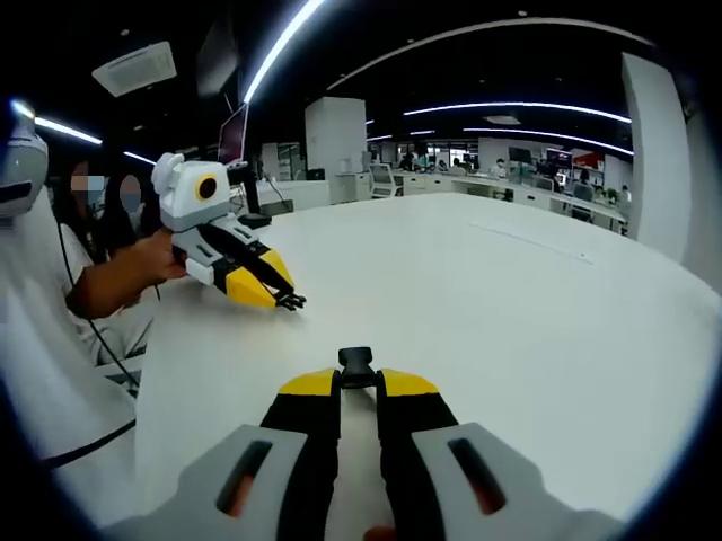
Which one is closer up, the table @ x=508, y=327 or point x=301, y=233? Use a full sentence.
Of the table @ x=508, y=327 and point x=301, y=233, the lower depth value goes to the table @ x=508, y=327.
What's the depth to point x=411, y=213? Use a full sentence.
The z-distance from the camera to point x=411, y=213 is 59.8 cm.
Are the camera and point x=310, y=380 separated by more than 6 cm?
Yes
